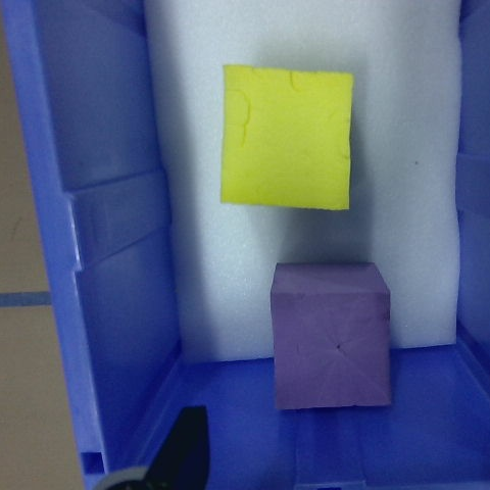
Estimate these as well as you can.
(1) Reading the picture like a line of English text, which of the purple block at (332, 349) or the white foam liner would you reach first?
Solution: the purple block
(2) If the image were rotated 90 degrees counterclockwise, would the yellow block at (287, 136) be above or below the white foam liner?
Solution: below
(3) When a scanner sweeps this picture from top to bottom, does it reach the white foam liner later than the purple block at (332, 349)?
Solution: no
